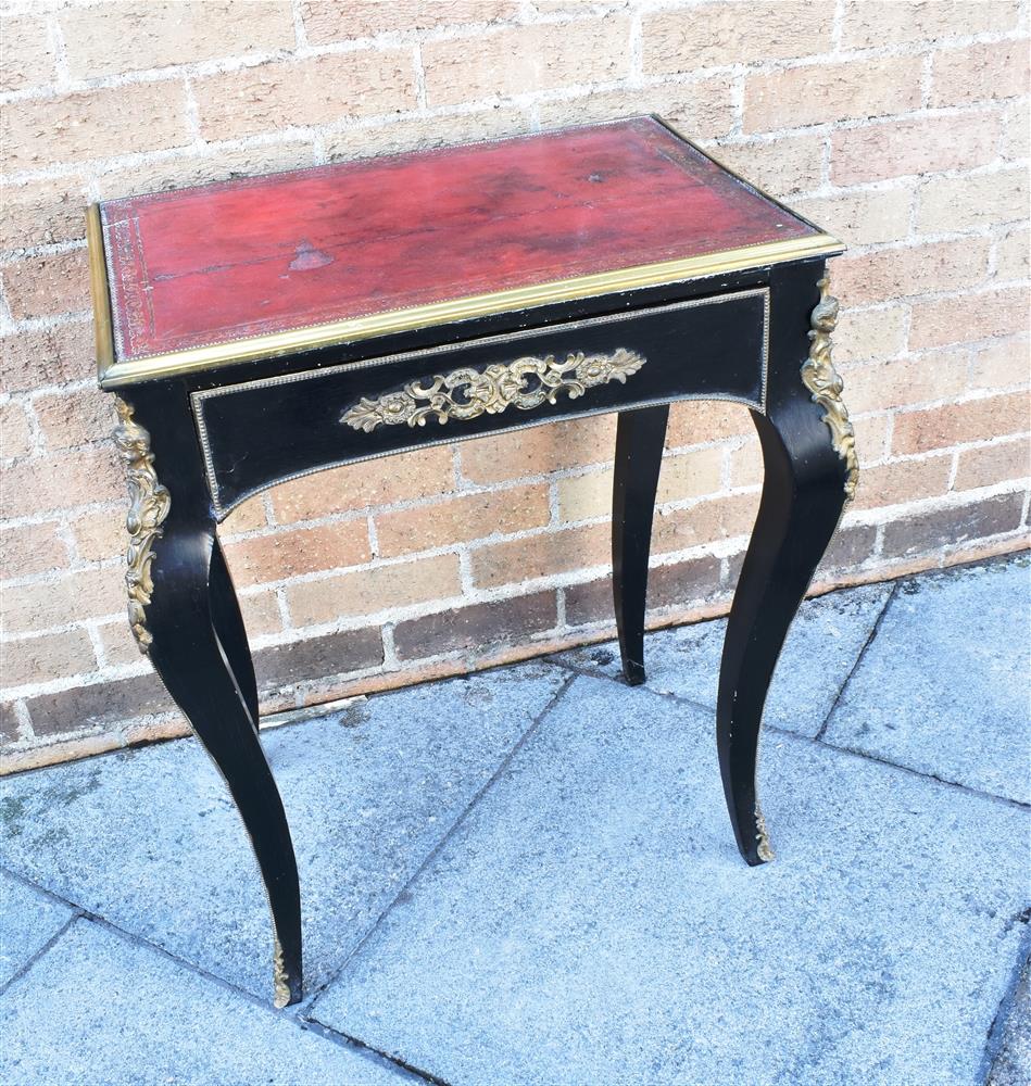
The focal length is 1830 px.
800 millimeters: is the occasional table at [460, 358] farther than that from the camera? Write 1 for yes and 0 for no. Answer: 1
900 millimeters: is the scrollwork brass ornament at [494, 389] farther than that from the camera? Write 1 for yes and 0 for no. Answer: 1
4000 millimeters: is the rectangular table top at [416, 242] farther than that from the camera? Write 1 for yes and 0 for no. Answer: 0
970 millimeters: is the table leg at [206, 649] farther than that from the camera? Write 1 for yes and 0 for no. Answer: 1
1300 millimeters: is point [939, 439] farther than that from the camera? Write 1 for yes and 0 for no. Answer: 1
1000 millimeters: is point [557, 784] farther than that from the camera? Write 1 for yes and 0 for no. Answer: 1
